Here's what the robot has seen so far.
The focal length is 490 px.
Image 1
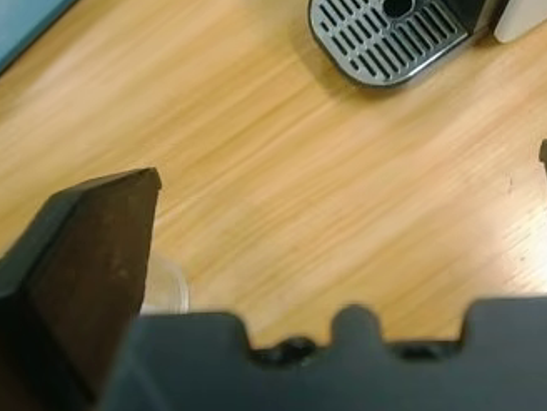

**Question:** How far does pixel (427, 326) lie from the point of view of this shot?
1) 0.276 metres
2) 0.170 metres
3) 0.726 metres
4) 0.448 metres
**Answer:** 1

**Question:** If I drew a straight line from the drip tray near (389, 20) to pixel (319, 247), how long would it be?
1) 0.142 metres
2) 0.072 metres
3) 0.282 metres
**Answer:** 1

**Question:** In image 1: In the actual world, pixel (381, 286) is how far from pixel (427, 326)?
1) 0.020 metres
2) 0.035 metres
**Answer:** 2

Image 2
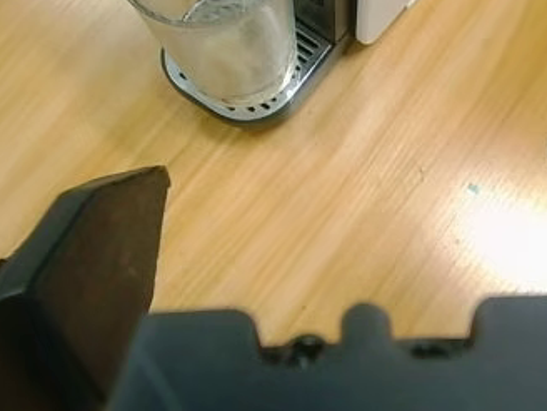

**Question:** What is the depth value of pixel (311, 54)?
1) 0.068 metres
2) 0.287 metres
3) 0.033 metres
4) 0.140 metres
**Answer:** 2

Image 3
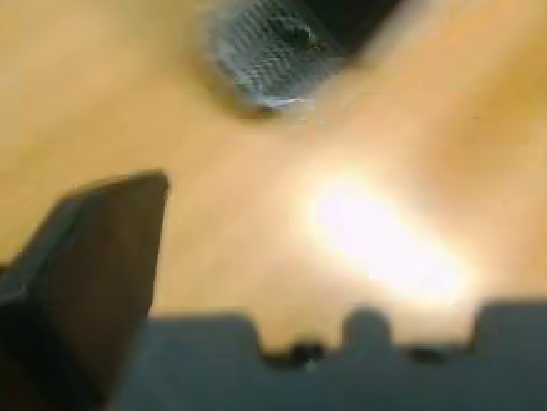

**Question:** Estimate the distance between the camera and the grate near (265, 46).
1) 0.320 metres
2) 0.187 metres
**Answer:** 1

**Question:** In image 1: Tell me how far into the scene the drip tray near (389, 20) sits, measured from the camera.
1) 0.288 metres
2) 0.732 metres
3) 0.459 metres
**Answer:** 1

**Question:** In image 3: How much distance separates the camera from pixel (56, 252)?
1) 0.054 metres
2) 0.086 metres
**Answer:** 2

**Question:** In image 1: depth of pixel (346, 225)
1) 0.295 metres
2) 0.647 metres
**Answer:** 1

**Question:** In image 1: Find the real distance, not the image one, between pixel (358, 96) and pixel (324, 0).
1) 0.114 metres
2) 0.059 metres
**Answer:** 2

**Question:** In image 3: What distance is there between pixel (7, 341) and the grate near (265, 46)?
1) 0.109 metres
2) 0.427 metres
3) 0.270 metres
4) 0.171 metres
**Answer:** 3

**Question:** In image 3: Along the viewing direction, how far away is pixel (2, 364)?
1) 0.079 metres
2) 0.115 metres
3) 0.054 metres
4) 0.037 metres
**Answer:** 1

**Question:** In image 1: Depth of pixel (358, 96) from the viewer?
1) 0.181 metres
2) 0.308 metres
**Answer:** 2

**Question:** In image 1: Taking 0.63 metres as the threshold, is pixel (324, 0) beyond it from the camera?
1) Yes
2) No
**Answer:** 2

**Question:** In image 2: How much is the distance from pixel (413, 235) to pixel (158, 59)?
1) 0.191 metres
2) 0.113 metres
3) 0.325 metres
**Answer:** 1

